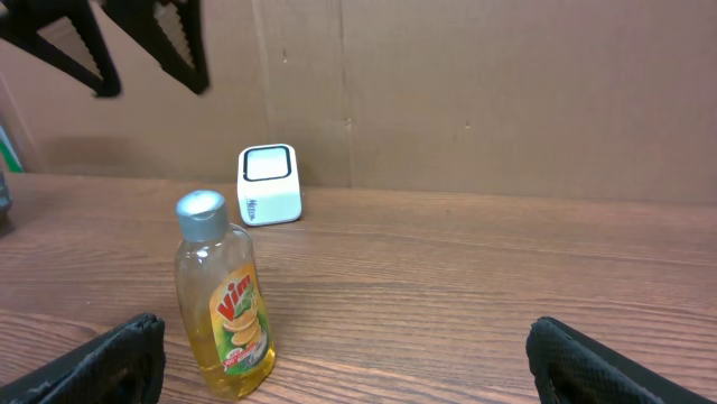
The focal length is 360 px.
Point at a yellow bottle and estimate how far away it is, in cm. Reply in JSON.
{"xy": [222, 308], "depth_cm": 25.1}
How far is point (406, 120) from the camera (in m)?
0.59
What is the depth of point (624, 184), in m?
0.55
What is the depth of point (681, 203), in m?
0.54
